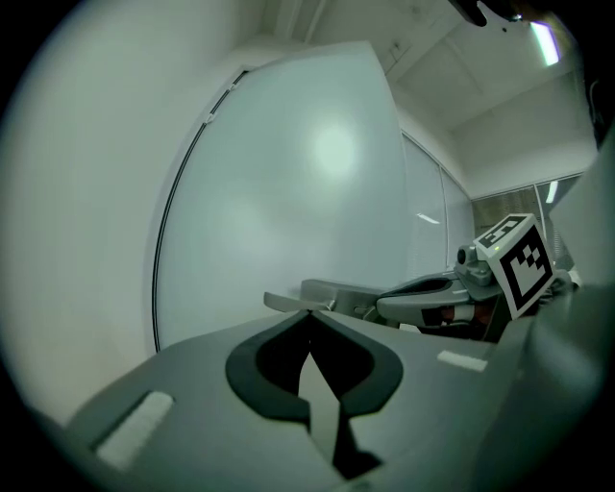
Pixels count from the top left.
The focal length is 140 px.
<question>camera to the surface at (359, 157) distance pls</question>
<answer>80.6 centimetres.</answer>
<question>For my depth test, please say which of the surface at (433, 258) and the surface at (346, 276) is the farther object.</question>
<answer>The surface at (433, 258).</answer>
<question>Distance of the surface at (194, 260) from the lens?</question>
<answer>51.8 centimetres.</answer>
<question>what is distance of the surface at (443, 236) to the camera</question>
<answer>110.9 centimetres.</answer>
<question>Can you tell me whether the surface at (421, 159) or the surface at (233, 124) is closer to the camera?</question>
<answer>The surface at (233, 124).</answer>
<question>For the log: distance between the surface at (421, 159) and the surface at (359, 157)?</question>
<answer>85.2 centimetres.</answer>
